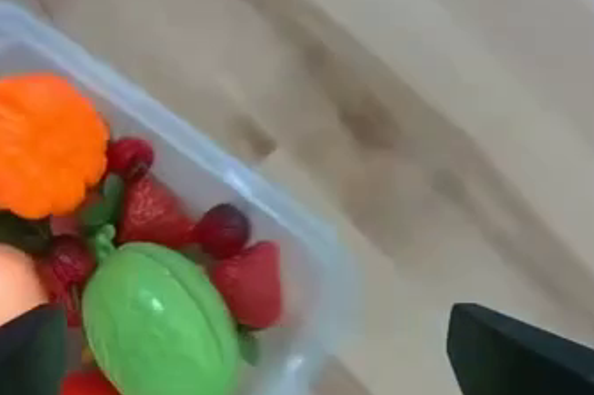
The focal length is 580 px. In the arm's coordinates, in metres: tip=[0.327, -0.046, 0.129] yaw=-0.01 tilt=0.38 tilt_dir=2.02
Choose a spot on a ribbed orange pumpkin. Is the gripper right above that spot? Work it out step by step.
Ribbed orange pumpkin: pixel (34, 144)
Going straight down, the gripper lands at: (302, 266)
Gap right in the picture ≈ -0.089 m
Gap up in the picture ≈ 0.046 m
Picture right, in the arm's axes = (cos(yaw), sin(yaw)) = (cos(-0.01), sin(-0.01)) = (1.000, -0.010)
Picture up, in the arm's axes = (-sin(yaw), cos(yaw)) = (0.010, 1.000)
Move = gap right · picture right + gap up · picture up = -0.089 · (1.000, -0.010) + 0.046 · (0.010, 1.000) = (-0.089, 0.047) m
New position = tip + move = (0.327, -0.046) + (-0.089, 0.047) = (0.238, 0.001) m
Length of the move = √((-0.089)² + 0.047²) = 0.101 m
Lined up (within 0.02 m)? 0.101 ≥ 0.02, so no
